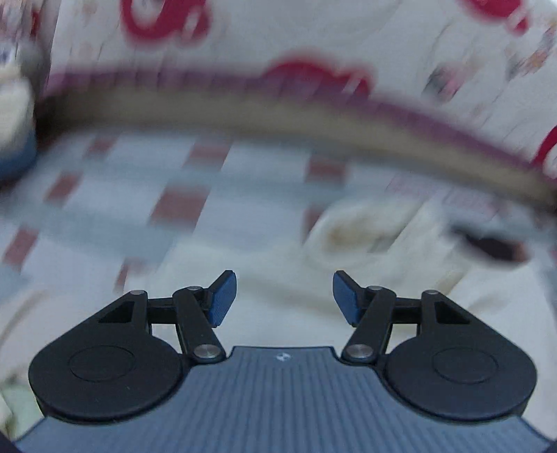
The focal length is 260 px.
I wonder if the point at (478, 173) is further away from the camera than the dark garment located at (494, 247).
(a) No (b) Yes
b
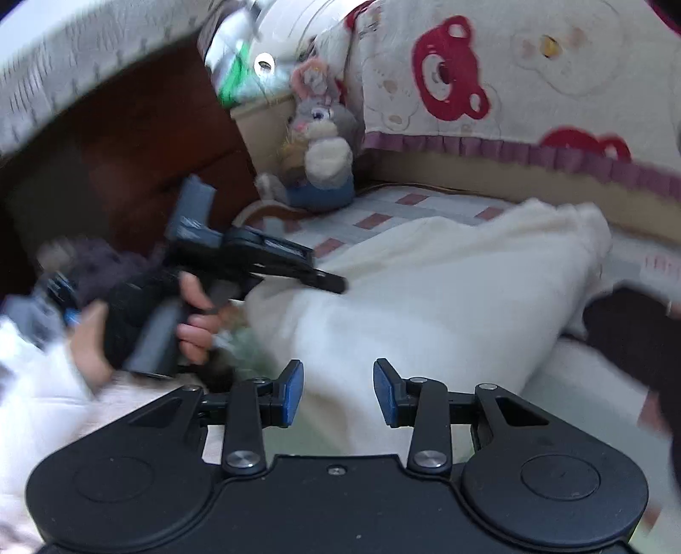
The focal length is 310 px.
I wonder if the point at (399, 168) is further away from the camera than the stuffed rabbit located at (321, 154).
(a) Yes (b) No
a
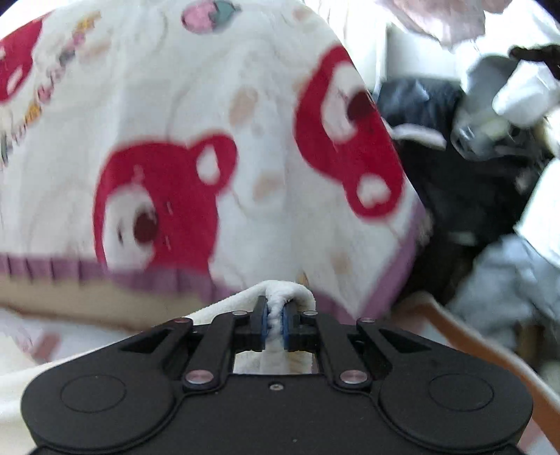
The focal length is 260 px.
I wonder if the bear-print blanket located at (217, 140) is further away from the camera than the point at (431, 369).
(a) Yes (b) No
a
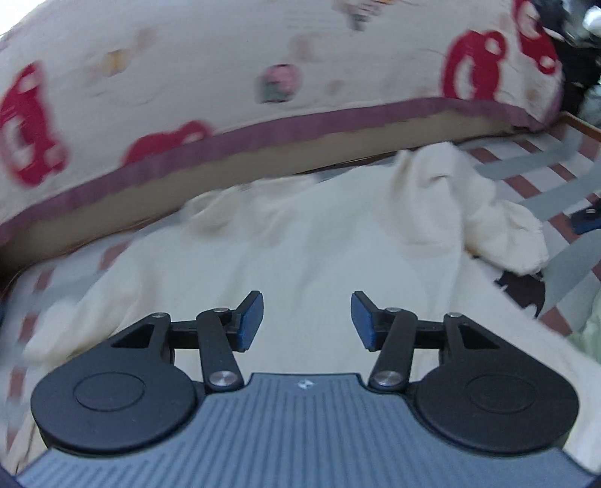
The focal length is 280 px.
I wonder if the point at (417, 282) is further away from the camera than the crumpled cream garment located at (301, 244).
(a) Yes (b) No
b
